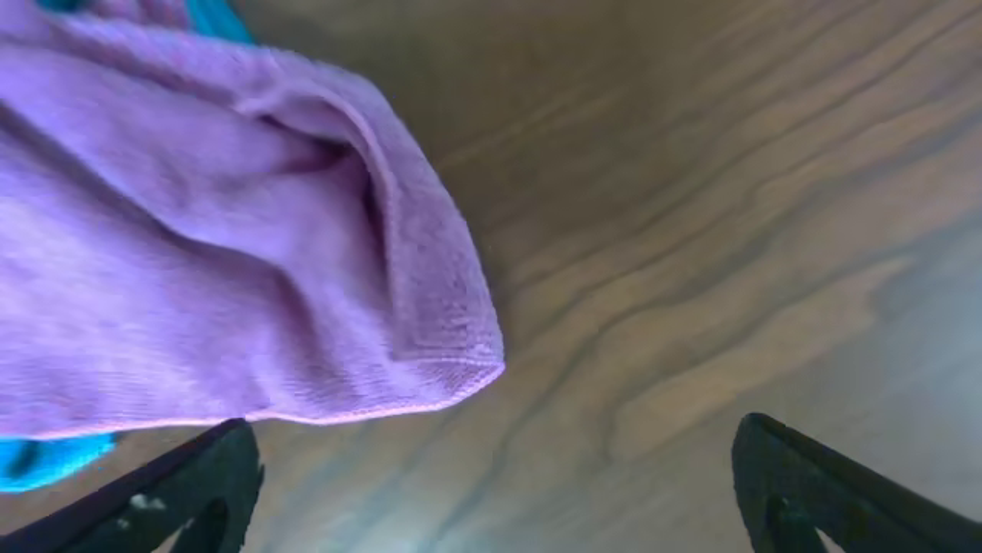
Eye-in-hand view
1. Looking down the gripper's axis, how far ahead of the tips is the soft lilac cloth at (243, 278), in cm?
9.0 cm
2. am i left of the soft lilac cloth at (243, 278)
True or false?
false
